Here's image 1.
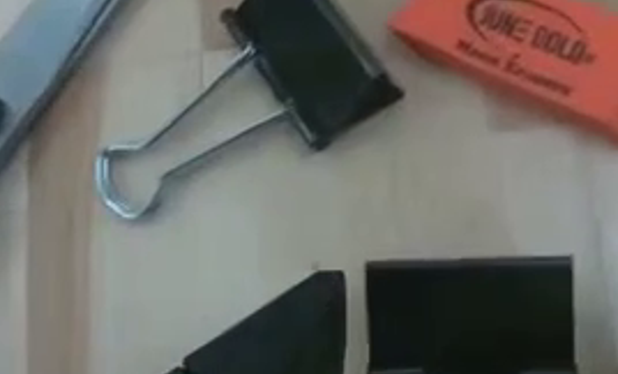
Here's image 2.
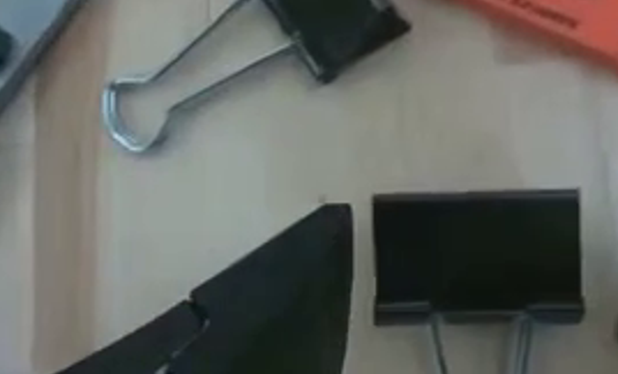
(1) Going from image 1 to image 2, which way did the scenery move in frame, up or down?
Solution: Up
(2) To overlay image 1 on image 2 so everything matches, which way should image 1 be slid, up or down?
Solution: Up
